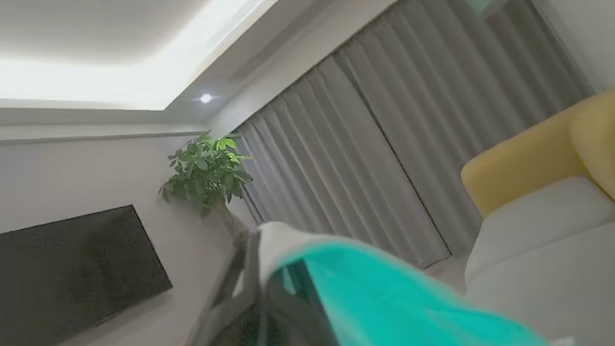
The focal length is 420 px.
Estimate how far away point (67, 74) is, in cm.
320.2
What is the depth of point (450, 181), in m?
3.55
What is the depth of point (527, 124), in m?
3.21
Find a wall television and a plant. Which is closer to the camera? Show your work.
Wall television: pixel (66, 277), depth ≈ 265.1 cm
Plant: pixel (204, 174), depth ≈ 377.6 cm
Comparison: 265.1 < 377.6
Answer: wall television
